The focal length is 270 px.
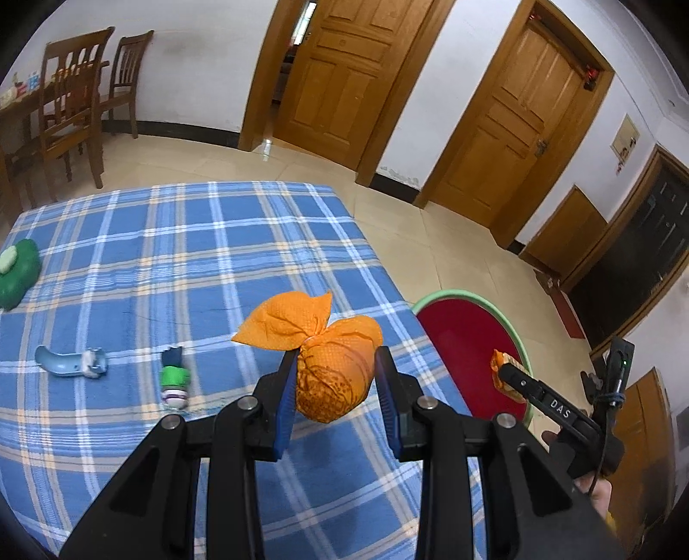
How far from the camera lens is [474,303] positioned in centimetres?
38.2

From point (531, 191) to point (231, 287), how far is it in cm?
233.9

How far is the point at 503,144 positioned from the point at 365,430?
221.0 centimetres

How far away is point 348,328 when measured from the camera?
11.9cm

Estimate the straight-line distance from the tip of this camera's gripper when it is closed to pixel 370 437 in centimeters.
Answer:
10.1

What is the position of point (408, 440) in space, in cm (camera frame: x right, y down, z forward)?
(1.8, 4.3, 6.3)

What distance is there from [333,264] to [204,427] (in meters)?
0.245

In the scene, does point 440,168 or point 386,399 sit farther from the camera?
point 440,168

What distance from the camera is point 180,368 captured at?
0.507 ft

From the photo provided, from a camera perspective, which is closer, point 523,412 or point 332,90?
point 523,412

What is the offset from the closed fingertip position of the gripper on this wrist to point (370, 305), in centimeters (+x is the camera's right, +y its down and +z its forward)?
(3.1, -1.4, 14.4)

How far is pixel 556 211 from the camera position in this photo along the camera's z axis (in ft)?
5.336

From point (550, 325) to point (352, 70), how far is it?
2324 millimetres

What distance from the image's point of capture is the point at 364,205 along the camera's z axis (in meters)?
1.579

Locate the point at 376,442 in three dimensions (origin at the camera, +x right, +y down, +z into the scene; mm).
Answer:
(27, 123, 179)

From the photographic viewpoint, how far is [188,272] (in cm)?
22.6

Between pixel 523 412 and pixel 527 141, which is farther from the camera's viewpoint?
pixel 527 141

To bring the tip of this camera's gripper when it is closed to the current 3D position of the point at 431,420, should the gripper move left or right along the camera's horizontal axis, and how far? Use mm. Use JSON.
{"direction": "right", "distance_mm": 26}

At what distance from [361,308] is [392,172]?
1655mm

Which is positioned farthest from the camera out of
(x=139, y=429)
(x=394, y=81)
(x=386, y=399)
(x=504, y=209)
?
(x=504, y=209)

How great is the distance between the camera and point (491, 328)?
0.388 metres

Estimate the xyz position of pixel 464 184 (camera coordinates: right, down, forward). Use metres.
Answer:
(0.993, -0.814, 1.866)

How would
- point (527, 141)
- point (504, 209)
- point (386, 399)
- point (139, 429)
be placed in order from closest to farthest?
point (386, 399), point (139, 429), point (527, 141), point (504, 209)

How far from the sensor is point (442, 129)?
1404 mm

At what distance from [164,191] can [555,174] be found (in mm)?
2328

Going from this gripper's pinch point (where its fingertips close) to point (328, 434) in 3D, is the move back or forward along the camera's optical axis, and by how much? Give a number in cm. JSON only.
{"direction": "forward", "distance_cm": 4.4}

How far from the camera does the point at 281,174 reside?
153.6cm
